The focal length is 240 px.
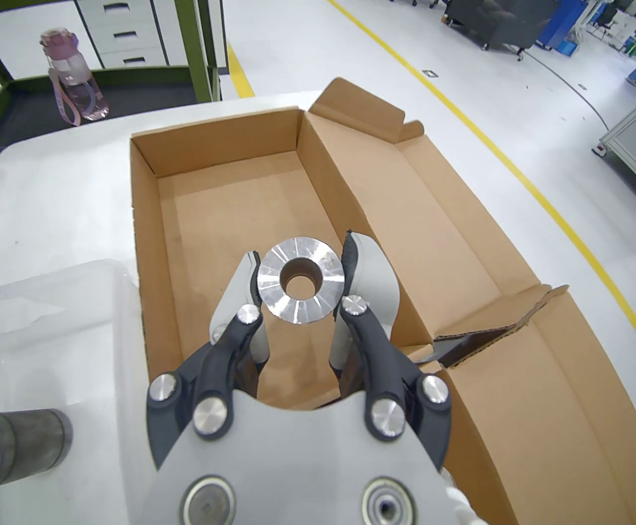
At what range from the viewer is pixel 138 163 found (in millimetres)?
266

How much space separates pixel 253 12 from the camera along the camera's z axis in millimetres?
2099

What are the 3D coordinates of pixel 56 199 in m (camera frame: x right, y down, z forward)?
(-0.340, -0.071, 0.297)

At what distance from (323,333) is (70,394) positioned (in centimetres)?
24.8

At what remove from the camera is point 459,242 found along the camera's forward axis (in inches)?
13.28

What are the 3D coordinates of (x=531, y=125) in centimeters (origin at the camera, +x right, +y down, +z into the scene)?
(179.5, -103.6, 178.2)

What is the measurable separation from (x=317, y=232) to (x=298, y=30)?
256.8 centimetres

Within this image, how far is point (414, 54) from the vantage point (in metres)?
2.046

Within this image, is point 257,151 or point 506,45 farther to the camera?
point 506,45

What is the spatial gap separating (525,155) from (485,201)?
0.721 meters

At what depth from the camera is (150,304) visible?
198mm

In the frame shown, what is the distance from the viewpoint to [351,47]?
1941 millimetres

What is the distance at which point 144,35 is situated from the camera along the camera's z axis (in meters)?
1.234

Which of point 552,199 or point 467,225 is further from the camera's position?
point 552,199

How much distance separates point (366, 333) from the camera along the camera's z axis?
0.261ft

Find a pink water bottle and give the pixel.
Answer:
[74, 80]

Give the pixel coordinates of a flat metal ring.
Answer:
(324, 284)

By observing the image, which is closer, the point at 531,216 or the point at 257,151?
the point at 257,151

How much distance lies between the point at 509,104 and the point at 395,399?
9.185ft
